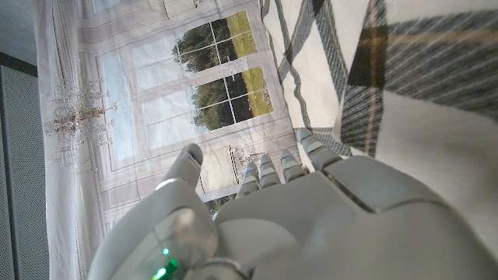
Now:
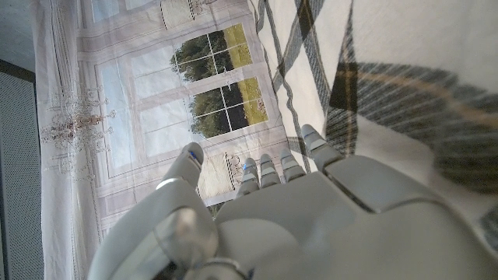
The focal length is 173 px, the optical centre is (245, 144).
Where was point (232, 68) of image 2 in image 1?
[235, 57]
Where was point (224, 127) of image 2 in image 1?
[228, 119]
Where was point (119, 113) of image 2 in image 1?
[121, 105]
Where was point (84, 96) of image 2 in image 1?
[86, 88]
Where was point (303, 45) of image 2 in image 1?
[314, 22]
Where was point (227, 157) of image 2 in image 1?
[231, 150]
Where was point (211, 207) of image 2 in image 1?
[214, 201]
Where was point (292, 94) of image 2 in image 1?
[300, 81]
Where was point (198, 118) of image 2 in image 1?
[201, 110]
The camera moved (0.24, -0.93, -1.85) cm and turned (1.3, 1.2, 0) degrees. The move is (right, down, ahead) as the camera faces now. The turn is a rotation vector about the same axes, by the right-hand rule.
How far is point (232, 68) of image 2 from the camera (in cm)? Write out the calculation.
Match in image 1: (235, 57)
Lens distortion: small, but non-square pixels can throw off triangulation
Depth by eye ≈ 59.6 cm
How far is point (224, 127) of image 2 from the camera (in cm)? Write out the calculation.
Match in image 1: (228, 119)
Lens distortion: small
Corrected for the turn = (228, 119) rotated by (-1.3, -1.2, 0) degrees = (224, 123)
Disparity in y = 123 − 127 = -4 px, too small to triangulate
Depth by eye ≈ 56.7 cm
